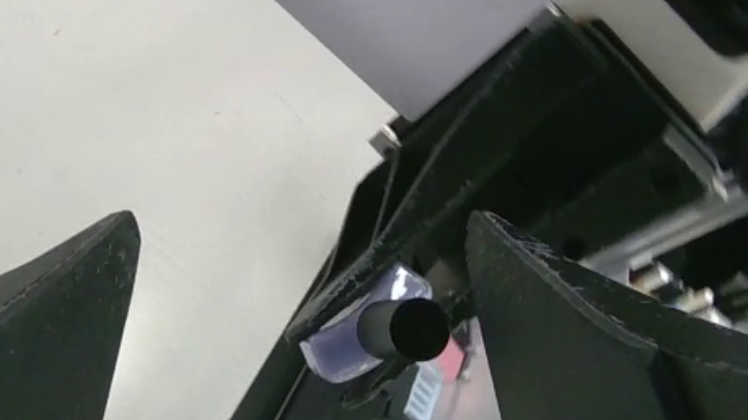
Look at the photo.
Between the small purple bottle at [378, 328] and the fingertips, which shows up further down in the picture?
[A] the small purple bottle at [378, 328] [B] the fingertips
A
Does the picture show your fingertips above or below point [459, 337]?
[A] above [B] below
A
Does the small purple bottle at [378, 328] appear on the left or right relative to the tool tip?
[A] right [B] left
A
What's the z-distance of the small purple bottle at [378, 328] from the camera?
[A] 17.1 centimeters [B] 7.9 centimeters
A
